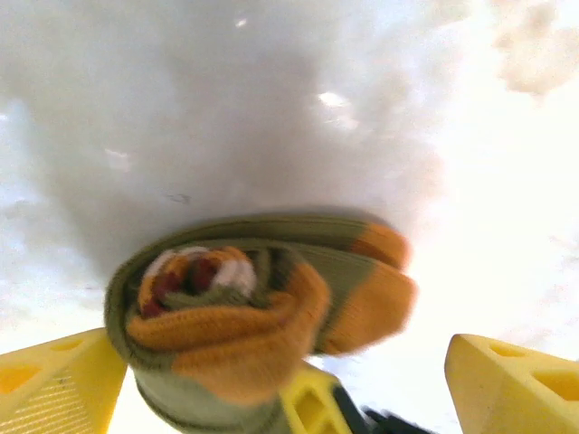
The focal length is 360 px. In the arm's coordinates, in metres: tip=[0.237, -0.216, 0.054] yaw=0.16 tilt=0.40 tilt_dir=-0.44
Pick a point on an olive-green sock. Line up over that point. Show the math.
Olive-green sock: at (253, 307)
Spot straight below the gripper: (285, 347)
Error right in the image ≈ -0.006 m
Error up in the image ≈ 0.007 m
Image right, in the arm's axes = (cos(yaw), sin(yaw)) = (cos(0.16), sin(0.16)) = (0.987, 0.159)
Image up, in the arm's axes = (-sin(yaw), cos(yaw)) = (-0.159, 0.987)
Move = error right × image right + error up × image up = -0.006 × (0.987, 0.159) + 0.007 × (-0.159, 0.987) = (-0.007, 0.006) m
Target = tip + move = (0.237, -0.216) + (-0.007, 0.006) = (0.230, -0.210) m
Length of the move = √((-0.007)² + 0.006²) = 0.009 m
Already lined up (within 0.02 m)? 0.009 < 0.02, so yes
